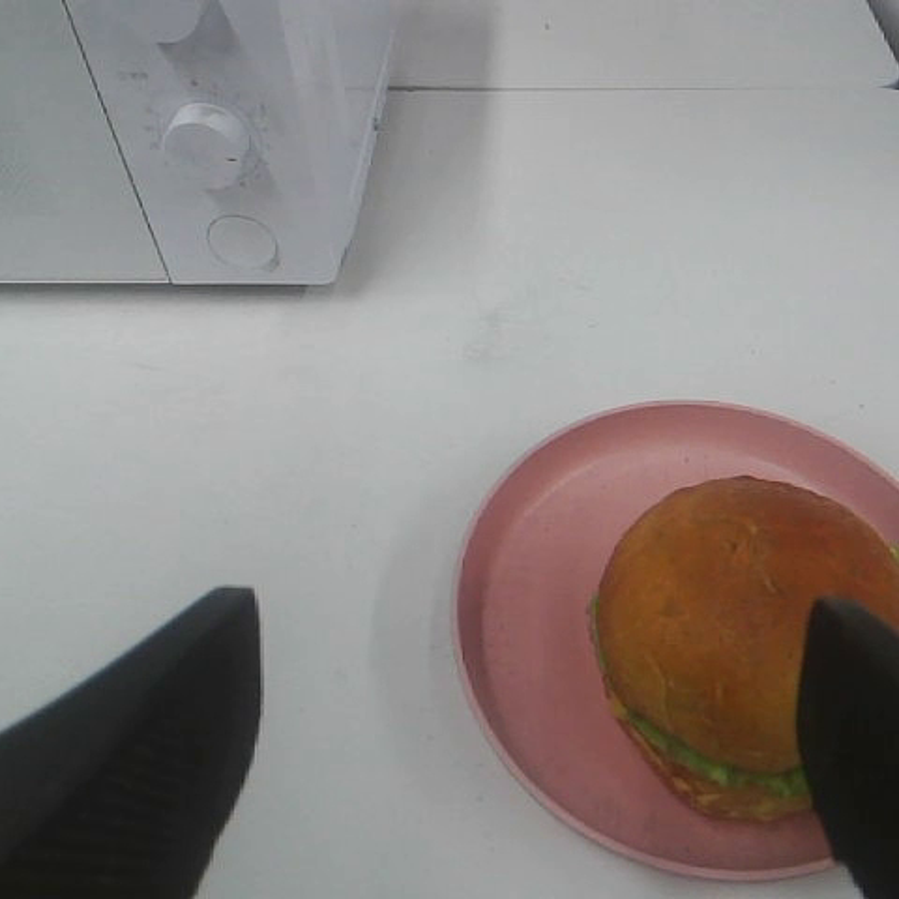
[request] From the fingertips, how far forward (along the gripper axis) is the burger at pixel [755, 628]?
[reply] 14.1 cm.
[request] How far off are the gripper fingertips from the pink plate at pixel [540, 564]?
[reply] 28.8 cm.
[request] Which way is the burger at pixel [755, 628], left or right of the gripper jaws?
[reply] Right.
